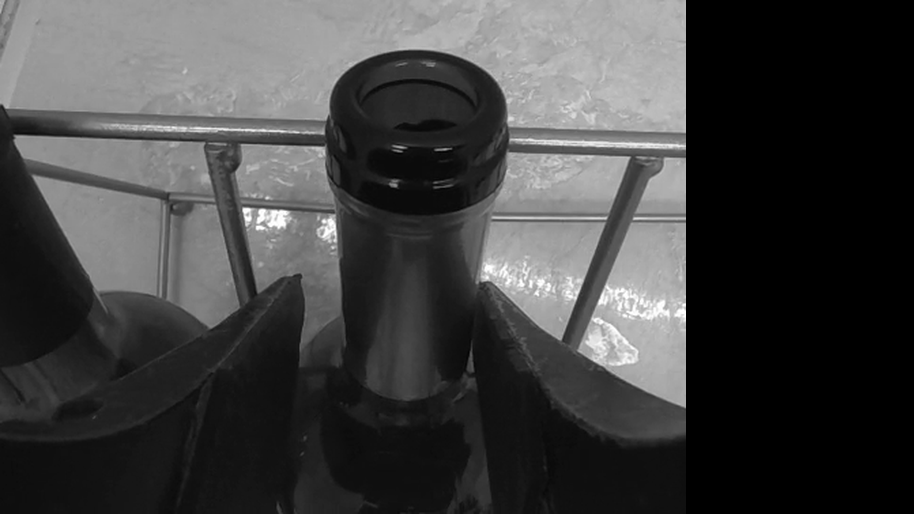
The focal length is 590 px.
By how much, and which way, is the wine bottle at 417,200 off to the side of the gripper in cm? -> Right: 0.8 centimeters
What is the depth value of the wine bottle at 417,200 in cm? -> About 8.7 centimeters
